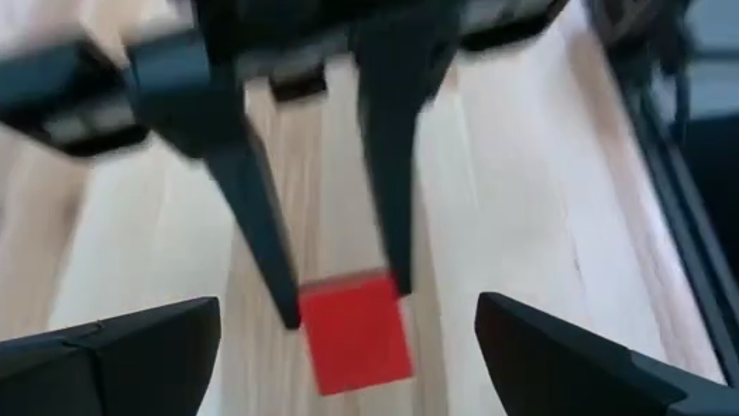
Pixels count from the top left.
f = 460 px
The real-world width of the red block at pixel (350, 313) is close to 2.8 centimeters.
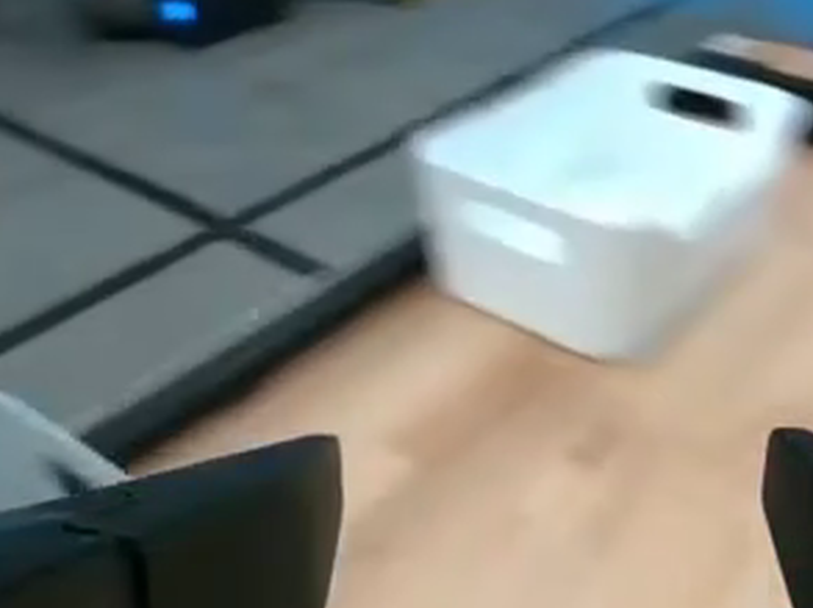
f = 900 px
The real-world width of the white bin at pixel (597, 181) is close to 17.4 centimeters.
